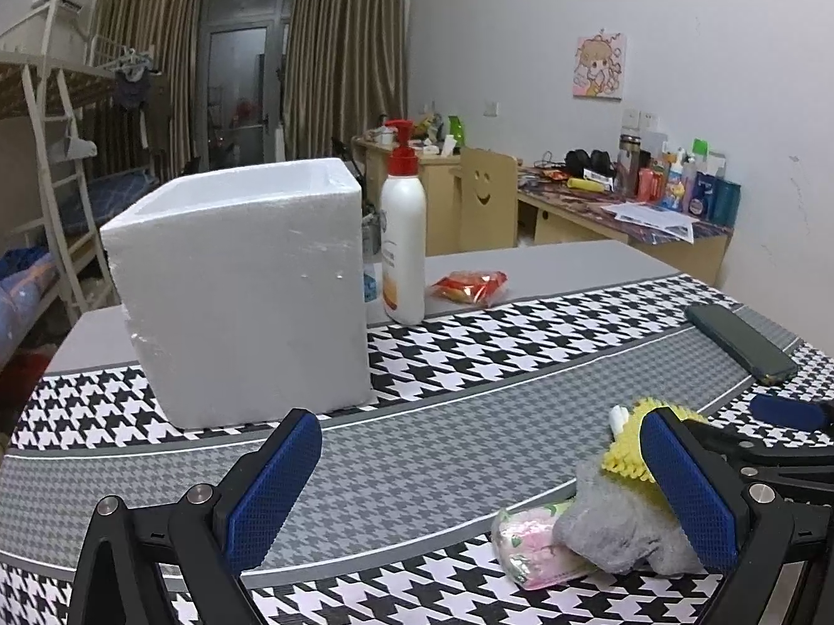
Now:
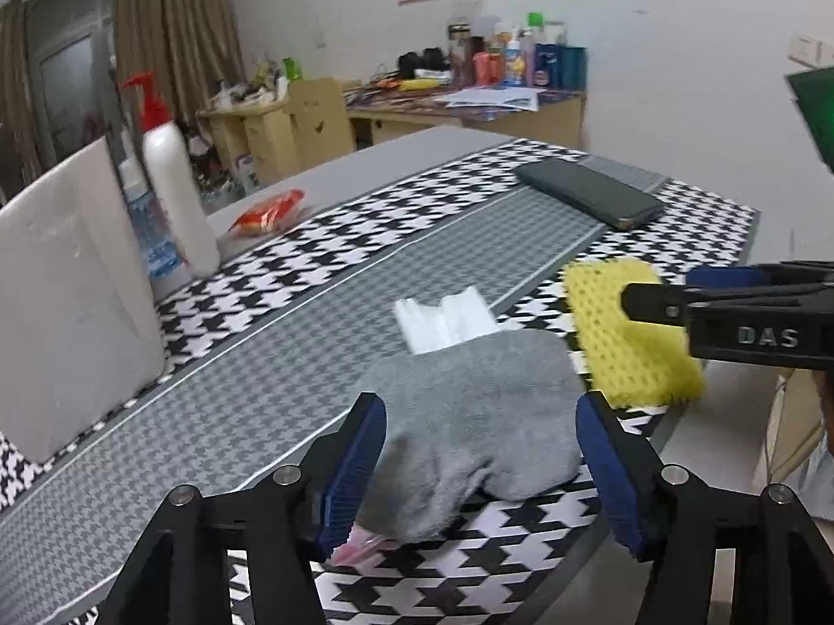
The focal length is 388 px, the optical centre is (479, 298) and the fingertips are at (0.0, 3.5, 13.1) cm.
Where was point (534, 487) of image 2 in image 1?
[683, 568]
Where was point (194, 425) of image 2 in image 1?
[407, 461]
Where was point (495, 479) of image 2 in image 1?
[656, 553]
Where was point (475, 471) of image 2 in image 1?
[651, 542]
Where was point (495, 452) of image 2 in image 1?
[663, 535]
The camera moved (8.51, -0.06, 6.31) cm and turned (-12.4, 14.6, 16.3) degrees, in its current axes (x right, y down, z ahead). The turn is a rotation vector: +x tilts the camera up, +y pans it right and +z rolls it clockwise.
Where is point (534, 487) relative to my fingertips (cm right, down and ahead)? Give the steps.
Match in image 1: (683, 568)
Lens distortion: too large to triangulate
Depth: about 14.3 cm
Right of the camera: about 2.2 cm
Down from the camera: about 7.7 cm
Offset = (right, down, depth) - fingertips = (2.2, 7.7, 14.3) - (0.0, 3.5, 13.1) = (2.2, 4.2, 1.2) cm
Between the fingers? no
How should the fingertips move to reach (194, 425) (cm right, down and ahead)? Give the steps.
Match in image 1: (407, 461)
Lens distortion: too large to triangulate
Depth: about 17.3 cm
Right of the camera: about -16.8 cm
Down from the camera: about 7.5 cm
Offset = (right, down, depth) - fingertips = (-16.8, 7.5, 17.3) - (0.0, 3.5, 13.1) = (-16.8, 4.0, 4.2) cm
Between the fingers? no
